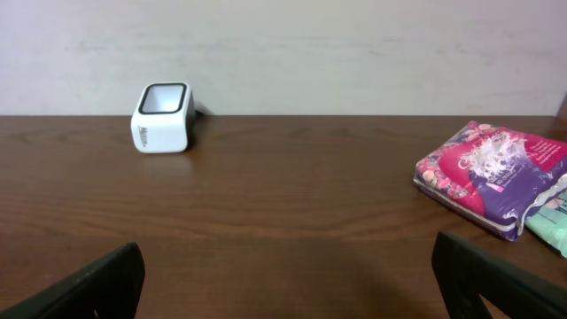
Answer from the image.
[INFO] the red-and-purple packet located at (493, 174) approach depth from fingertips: 20.5 centimetres.
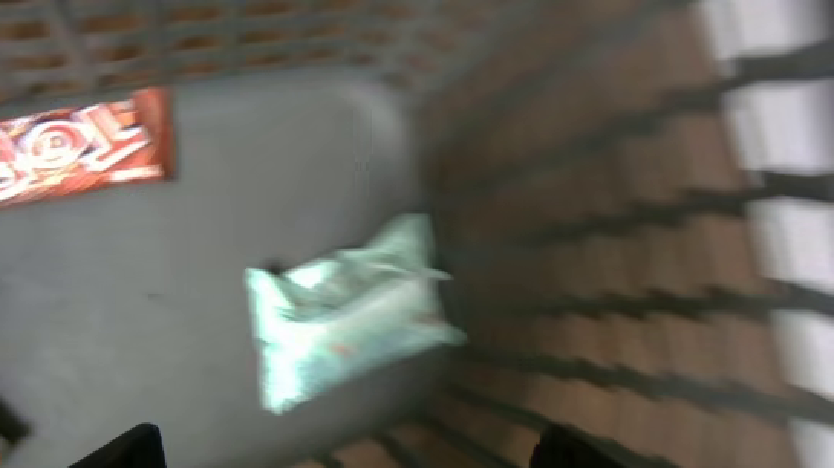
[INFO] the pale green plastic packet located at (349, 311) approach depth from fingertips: 18.4 centimetres.
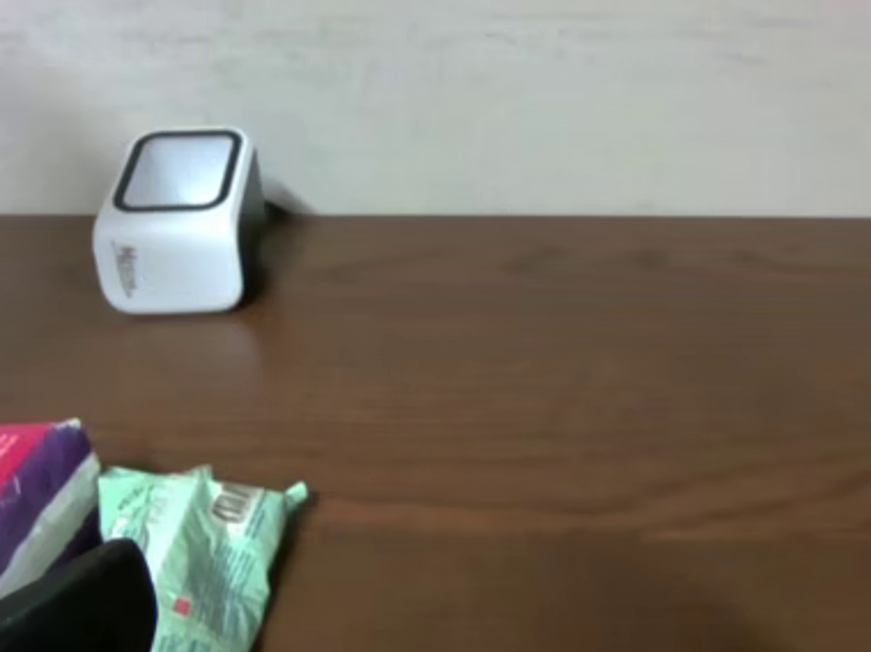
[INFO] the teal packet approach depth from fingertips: 15.2 centimetres.
